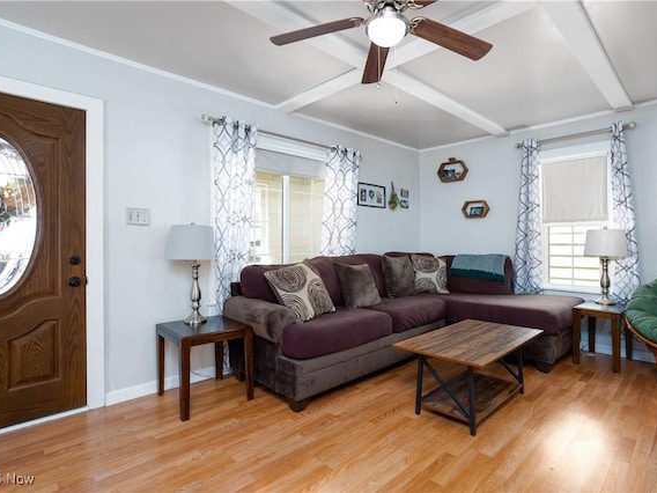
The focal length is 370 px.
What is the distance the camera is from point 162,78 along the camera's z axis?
2850 millimetres

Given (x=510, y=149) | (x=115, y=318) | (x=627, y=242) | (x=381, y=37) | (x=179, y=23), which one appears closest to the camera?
(x=381, y=37)

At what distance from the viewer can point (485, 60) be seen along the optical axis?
263 cm

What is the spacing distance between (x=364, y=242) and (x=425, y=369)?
171 cm

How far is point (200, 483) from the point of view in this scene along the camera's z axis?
1757 millimetres

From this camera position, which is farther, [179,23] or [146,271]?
[146,271]

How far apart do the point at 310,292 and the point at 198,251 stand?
876 mm

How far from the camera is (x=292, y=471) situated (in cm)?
183

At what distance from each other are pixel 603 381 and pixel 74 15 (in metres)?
4.38

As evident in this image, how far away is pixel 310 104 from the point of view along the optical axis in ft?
11.5

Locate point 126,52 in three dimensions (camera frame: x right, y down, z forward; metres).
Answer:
(-1.37, -1.32, 2.58)

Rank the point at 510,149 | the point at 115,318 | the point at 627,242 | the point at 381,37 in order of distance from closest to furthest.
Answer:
the point at 381,37
the point at 115,318
the point at 627,242
the point at 510,149

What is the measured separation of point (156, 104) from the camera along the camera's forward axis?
283cm

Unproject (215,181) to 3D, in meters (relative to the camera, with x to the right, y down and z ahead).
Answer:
(-0.92, -0.54, 3.10)

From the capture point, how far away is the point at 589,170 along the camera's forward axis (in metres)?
3.75

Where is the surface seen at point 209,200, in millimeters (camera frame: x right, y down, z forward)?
(-975, -378, 3119)

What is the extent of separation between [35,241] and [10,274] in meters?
0.23

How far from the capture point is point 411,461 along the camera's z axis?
6.19 ft

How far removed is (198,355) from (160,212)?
3.89 feet

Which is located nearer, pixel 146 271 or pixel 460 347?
pixel 460 347

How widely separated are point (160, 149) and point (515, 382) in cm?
315

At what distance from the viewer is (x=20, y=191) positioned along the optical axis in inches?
92.0

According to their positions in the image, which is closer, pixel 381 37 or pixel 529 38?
pixel 381 37
